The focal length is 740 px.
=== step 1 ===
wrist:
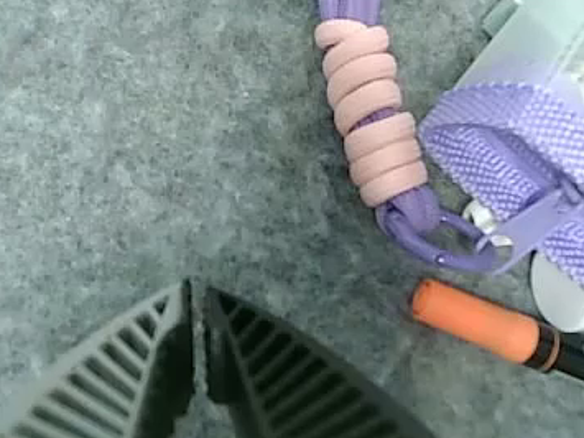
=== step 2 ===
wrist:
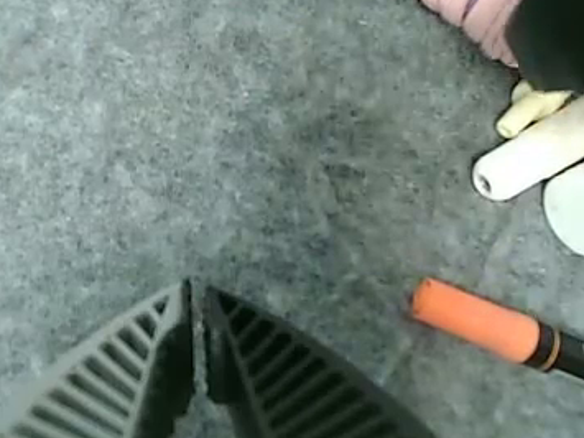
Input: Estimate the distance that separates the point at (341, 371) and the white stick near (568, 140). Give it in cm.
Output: Looks like 9.7 cm.
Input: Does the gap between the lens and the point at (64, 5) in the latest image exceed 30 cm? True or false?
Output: false
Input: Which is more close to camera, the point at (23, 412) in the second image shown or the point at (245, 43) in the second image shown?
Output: That's the point at (23, 412) in the second image shown.
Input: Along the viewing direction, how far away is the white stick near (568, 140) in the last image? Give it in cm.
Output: 17.4 cm, roughly.
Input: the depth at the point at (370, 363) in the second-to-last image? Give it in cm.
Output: It's 16.0 cm away.
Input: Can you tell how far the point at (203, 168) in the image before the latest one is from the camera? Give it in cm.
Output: Its depth is about 15.8 cm.
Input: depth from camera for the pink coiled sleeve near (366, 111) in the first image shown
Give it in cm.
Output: I'd estimate 15.6 cm.
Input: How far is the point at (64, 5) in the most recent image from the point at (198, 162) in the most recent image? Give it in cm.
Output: Just about 4.4 cm.
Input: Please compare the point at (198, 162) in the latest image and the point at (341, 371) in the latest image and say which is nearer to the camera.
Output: The point at (341, 371) in the latest image.
